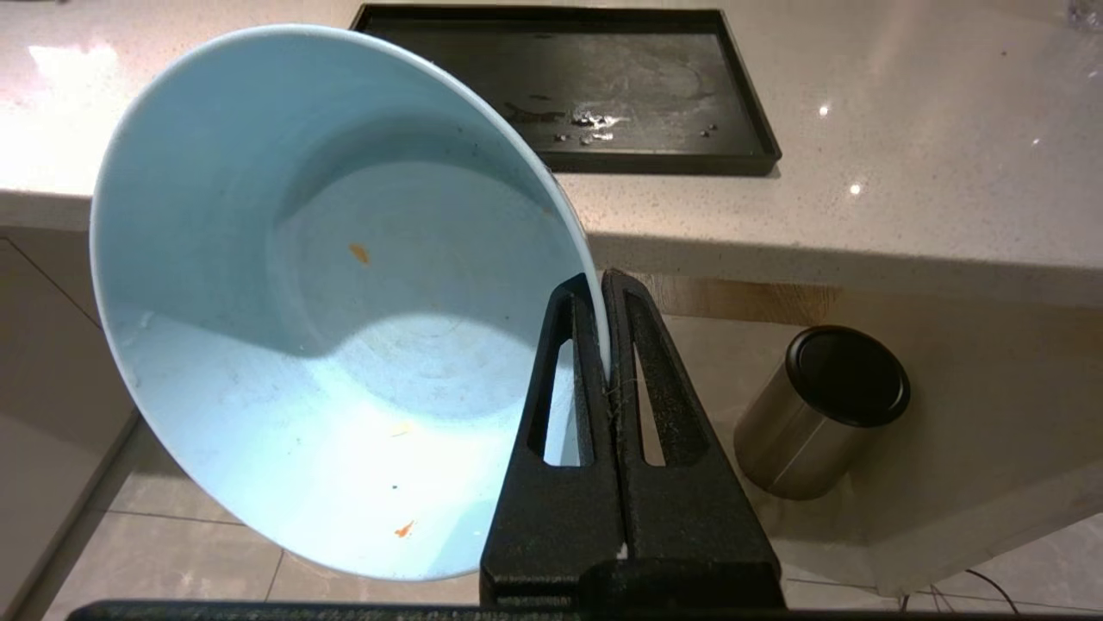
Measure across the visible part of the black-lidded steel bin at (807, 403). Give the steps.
Physical size: about 19.1 cm
Endpoints: (774, 372), (857, 451)
Apparent size = sqrt((857 - 774)^2 + (451 - 372)^2) = 115 px
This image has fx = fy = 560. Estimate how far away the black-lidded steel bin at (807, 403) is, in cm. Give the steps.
Distance from the camera = focal length * physical size / apparent size = 560 * 19.1 / 115 = 93.0 cm
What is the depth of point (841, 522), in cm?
109.8
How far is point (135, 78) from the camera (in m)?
0.494
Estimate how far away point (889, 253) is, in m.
0.379
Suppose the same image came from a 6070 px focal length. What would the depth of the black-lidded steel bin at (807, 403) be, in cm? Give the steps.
Distance from the camera = focal length * physical size / apparent size = 6070 * 19.1 / 115 = 1008.1 cm
